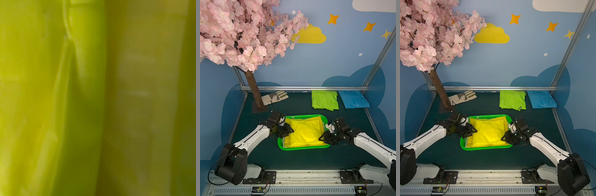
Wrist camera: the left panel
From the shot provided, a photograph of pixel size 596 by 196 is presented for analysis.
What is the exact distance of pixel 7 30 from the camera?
8.0cm

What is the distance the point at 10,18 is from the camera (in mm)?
80

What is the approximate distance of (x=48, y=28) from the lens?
77 mm

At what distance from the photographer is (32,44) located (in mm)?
79

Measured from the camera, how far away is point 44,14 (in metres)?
0.077
